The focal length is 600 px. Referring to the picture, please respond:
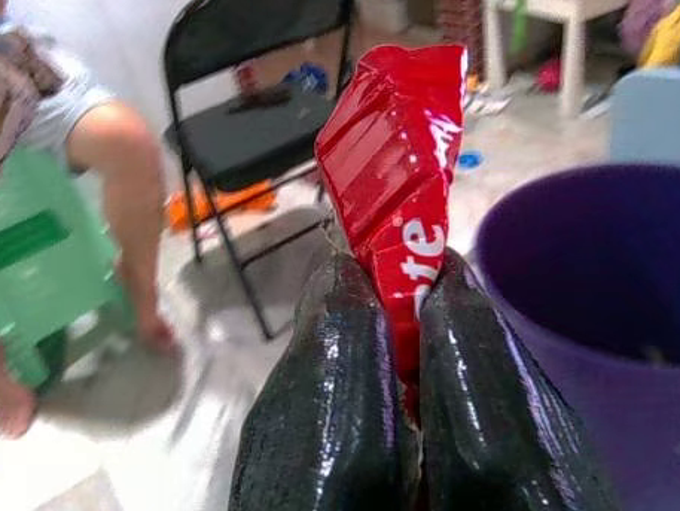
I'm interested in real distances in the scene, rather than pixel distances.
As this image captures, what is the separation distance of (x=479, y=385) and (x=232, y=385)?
1.231 meters

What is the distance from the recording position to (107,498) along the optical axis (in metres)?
1.082

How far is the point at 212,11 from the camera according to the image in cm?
100.7

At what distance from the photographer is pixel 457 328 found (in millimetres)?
69

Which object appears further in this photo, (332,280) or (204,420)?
(204,420)

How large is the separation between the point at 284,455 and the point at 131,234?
1239 millimetres

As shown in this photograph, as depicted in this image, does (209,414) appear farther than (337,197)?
Yes

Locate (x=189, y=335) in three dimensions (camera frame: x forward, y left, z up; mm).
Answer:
(1396, 347, -186)

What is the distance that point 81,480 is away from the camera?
112.6cm

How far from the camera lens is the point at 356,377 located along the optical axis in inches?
2.45

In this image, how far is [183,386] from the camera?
1268 millimetres

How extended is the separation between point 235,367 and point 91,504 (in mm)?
365

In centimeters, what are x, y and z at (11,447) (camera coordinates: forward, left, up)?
(122.7, 66.8, -39.0)

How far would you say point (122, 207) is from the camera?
3.789ft

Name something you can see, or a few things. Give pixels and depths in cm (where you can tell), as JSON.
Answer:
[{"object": "wrapper", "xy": [399, 183], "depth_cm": 8.5}, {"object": "bin", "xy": [619, 280]}]

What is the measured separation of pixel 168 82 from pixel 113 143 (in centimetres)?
14.6

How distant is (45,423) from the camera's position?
4.136 feet

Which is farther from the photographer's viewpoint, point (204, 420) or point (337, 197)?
point (204, 420)
